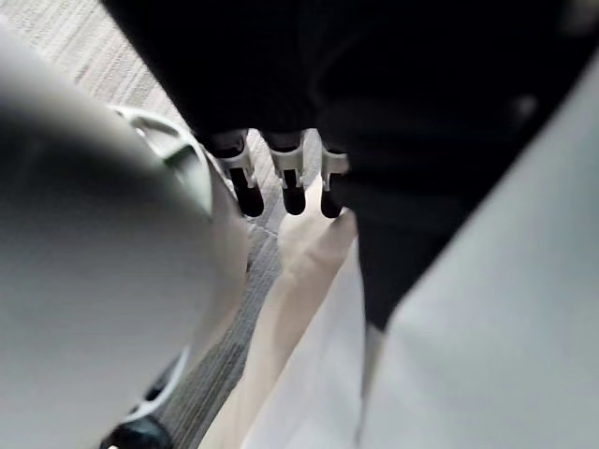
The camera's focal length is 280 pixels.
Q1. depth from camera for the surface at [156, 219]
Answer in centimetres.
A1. Its depth is about 11.6 cm.

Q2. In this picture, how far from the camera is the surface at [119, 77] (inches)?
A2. It's about 24.1 in away.

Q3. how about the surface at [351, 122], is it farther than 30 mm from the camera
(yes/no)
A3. yes

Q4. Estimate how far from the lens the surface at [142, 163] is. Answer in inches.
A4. 4.5 in from the camera.

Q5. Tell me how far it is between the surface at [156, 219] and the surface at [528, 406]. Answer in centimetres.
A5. Close to 13.5 cm.

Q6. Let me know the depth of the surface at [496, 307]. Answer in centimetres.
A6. About 7.2 cm from the camera.

